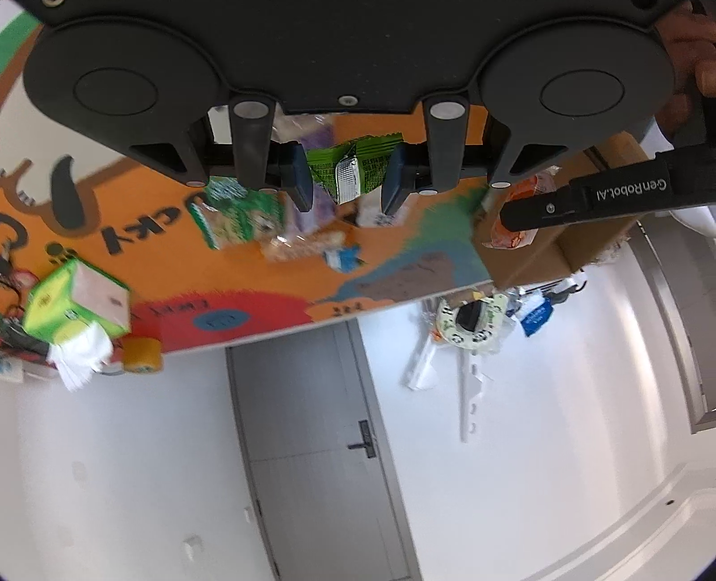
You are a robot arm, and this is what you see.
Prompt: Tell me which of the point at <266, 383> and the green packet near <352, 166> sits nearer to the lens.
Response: the green packet near <352, 166>

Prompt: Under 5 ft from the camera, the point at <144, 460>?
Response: yes

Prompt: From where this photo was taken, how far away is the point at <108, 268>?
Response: 1.0 ft

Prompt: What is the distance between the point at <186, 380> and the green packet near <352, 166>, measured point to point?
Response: 5.1 ft

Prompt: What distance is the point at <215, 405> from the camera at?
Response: 5.4 ft

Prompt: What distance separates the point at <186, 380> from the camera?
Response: 4.6 ft

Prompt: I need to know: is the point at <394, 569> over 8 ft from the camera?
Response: no

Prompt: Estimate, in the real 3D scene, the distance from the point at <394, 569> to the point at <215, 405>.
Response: 4.8 ft

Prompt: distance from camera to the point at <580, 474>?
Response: 5.1 ft

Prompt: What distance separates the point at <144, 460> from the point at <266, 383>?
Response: 3.7 ft

